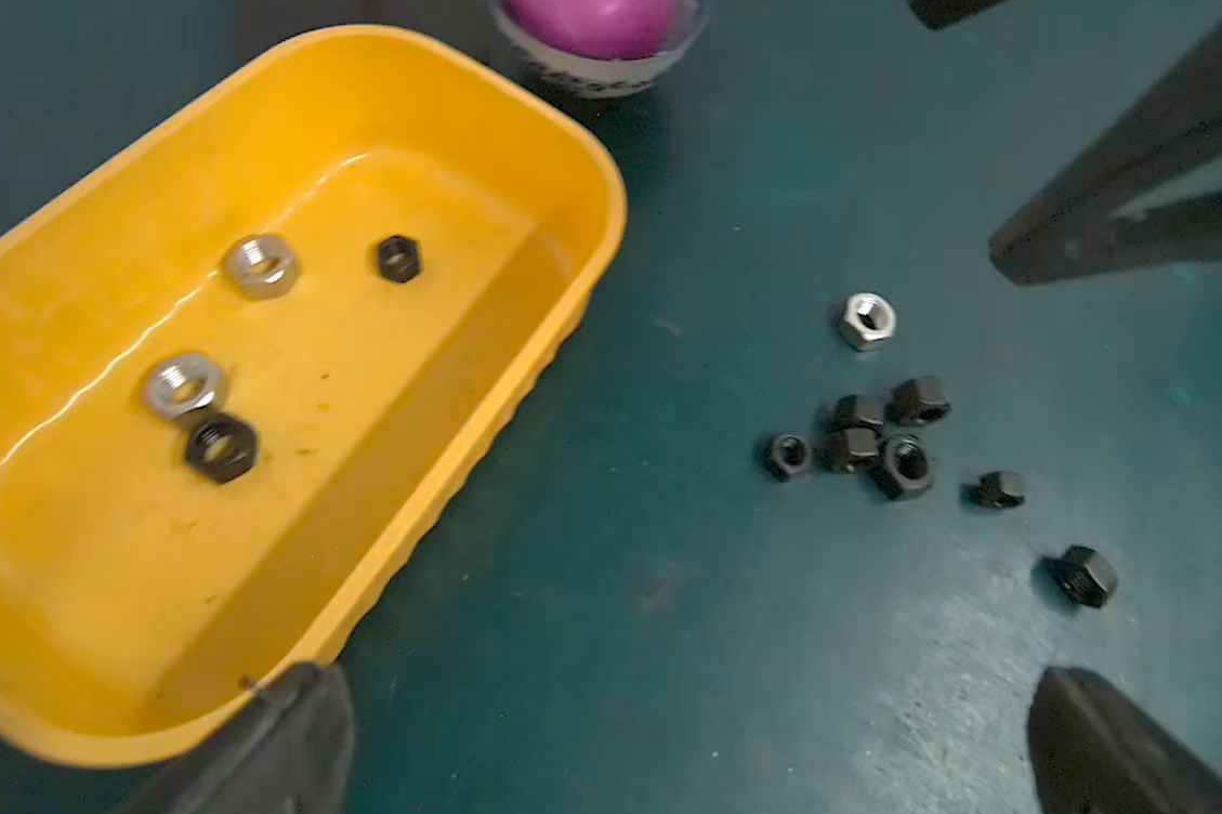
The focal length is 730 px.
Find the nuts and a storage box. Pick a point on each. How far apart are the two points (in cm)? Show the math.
Nuts: pixel (204, 375), depth ≈ 27.9 cm
Storage box: pixel (110, 545), depth ≈ 25.0 cm
Gap across the image ≈ 5.4 cm
Depth gap = 27.9 − 25.0 = 2.9 cm
Total distance = √(gap across the image² + depth gap²) = √(5.4² + 2.9²) = 6.1 cm
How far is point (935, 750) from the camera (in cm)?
26.9
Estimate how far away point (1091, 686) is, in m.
0.086
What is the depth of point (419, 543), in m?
0.271
